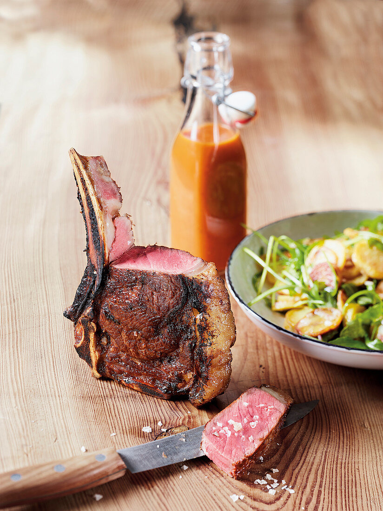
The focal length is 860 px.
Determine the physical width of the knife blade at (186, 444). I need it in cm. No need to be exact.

approximately 2 centimetres

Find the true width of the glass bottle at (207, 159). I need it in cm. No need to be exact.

approximately 6 centimetres

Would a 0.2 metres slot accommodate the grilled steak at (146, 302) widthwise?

yes

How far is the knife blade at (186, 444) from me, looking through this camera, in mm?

approximately 561 millimetres

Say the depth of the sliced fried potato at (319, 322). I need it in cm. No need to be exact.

approximately 64 centimetres

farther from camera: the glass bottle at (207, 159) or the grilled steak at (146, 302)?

the glass bottle

